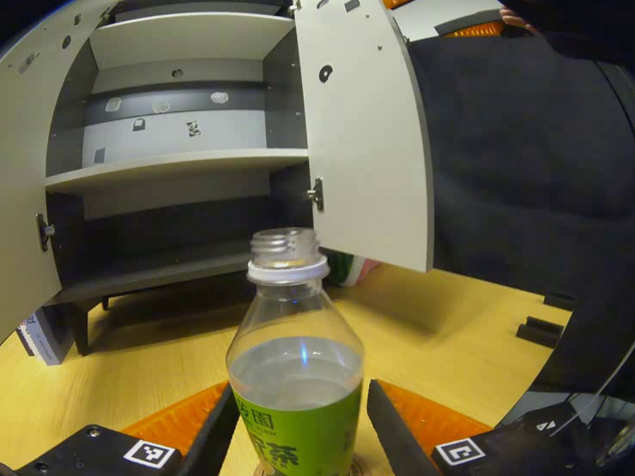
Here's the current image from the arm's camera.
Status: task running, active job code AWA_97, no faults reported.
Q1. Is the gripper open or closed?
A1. Open, with fingers apart

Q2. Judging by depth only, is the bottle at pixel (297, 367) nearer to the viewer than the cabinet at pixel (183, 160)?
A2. Yep.

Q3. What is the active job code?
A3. The active job code is AWA_97.

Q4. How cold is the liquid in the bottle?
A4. I can't tell the liquid's temperature from a photo.

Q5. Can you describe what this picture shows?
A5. A clear, uncapped bottle with a green label stands between orange and black gripper fingers, with an open, empty cabinet behind it on a wood-coloured surface.

